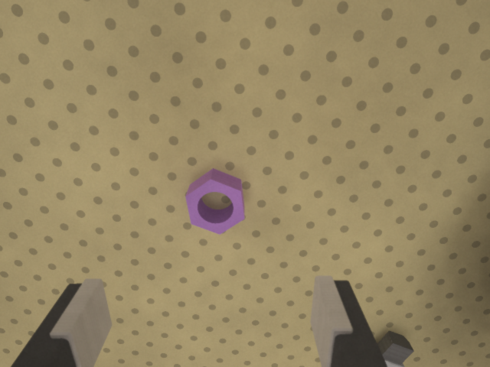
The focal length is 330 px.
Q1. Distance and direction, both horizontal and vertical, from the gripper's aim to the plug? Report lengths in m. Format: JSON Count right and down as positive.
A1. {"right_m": 0.101, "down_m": 0.093}

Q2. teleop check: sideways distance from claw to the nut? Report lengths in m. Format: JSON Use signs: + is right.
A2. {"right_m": -0.006}

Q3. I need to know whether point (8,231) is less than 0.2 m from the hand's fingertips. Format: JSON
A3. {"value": true}

